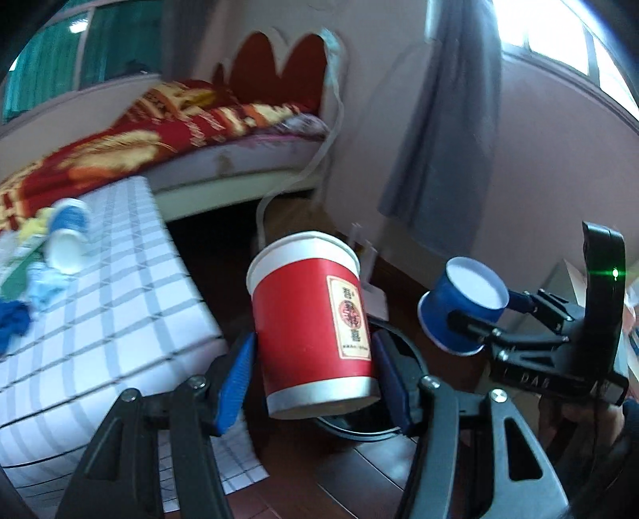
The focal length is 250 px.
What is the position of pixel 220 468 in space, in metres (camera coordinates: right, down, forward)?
(-0.155, 0.330, 0.290)

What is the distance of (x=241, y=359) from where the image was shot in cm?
9.3

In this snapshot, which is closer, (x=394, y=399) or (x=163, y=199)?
(x=394, y=399)

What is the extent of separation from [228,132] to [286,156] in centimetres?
24.4

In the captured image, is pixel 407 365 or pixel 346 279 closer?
pixel 407 365

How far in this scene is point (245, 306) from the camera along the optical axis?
30.05 inches

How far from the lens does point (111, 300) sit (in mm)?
159

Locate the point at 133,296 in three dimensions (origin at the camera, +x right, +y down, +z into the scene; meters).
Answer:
(-0.153, 0.021, 0.167)

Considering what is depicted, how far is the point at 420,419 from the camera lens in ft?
0.202

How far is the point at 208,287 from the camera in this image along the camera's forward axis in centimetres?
80.5

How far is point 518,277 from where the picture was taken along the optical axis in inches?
21.40

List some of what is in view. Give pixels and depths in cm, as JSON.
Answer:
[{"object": "red cup", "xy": [312, 335], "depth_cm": 9.7}]

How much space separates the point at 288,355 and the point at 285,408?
2.3 cm

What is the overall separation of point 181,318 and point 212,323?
0.082 feet

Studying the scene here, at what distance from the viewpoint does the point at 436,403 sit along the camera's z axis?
6.3 centimetres

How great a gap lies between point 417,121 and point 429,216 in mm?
254

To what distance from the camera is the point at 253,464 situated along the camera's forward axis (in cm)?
37.4
